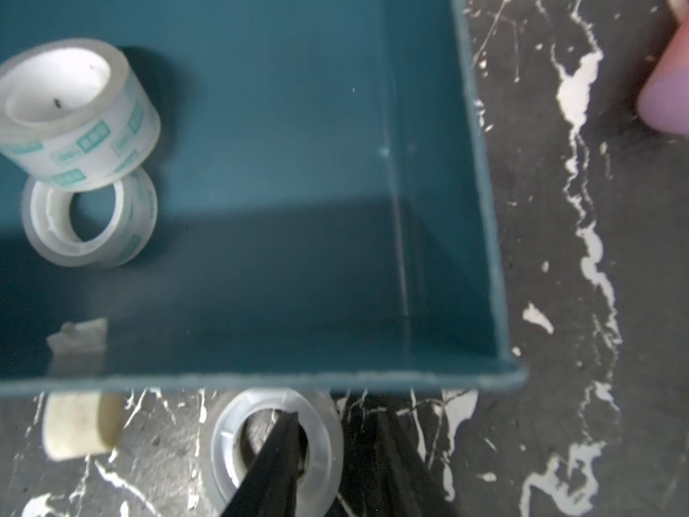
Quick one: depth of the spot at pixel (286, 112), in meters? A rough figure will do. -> Approx. 0.11 m.
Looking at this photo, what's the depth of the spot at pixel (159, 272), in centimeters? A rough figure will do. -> Approx. 11 cm.
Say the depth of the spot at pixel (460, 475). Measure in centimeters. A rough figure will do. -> Approx. 10 cm.
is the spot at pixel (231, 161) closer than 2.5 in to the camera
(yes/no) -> No.
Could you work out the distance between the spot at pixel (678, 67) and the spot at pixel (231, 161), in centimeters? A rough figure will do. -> Approx. 15 cm.
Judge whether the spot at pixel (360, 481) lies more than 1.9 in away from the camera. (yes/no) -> Yes.
